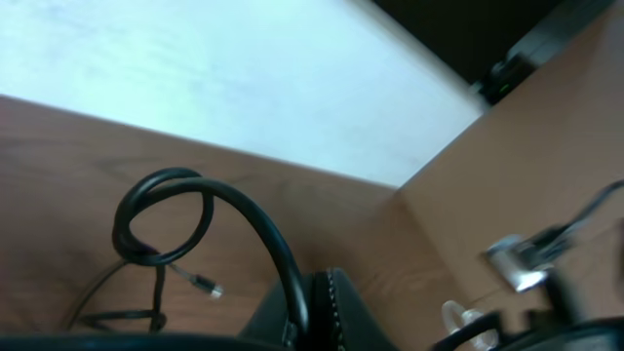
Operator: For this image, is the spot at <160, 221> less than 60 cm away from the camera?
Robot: yes
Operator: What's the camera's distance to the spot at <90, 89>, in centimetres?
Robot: ~46.9 cm
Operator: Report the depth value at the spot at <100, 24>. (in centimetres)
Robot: ~41.5 cm
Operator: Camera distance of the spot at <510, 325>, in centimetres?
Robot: ~28.7 cm
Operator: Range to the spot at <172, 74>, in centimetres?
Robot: ~50.3 cm
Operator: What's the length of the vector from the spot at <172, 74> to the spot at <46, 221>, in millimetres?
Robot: ~271 mm
